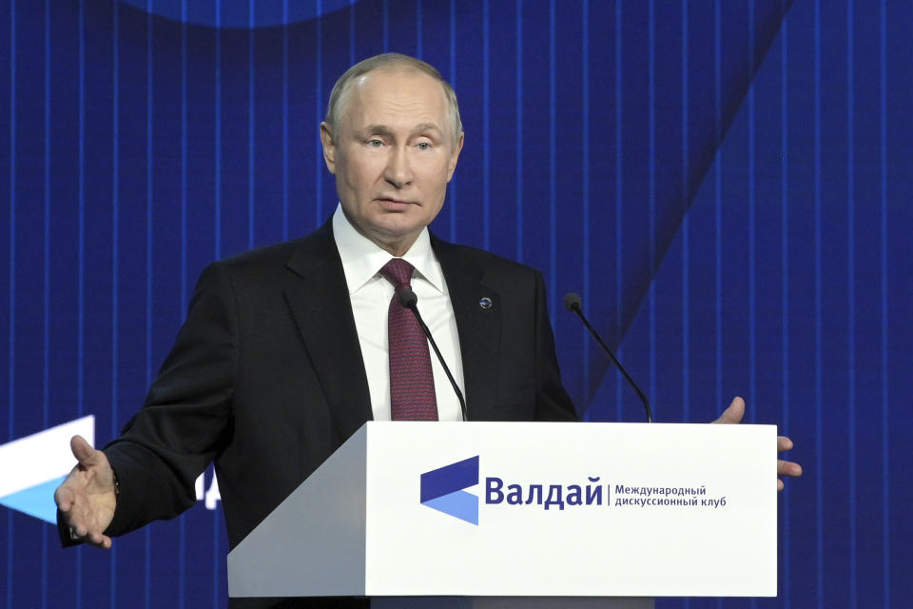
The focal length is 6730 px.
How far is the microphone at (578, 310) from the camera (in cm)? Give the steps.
Opposite edges: (566, 295), (653, 416)
Real size parallel to the image plane ≈ 18.8 cm
Size in pixels = √((653 - 566)² + (416 - 295)²) = 149 px
Depth = focal length × real size / size in pixels = 6730 × 18.8 / 149 = 849.2 cm
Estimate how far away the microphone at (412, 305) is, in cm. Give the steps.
Opposite edges: (402, 288), (467, 417)
Real size parallel to the image plane ≈ 18.1 cm
Size in pixels = √((467 - 402)² + (417 - 288)²) = 144 px
Depth = focal length × real size / size in pixels = 6730 × 18.1 / 144 = 845.9 cm
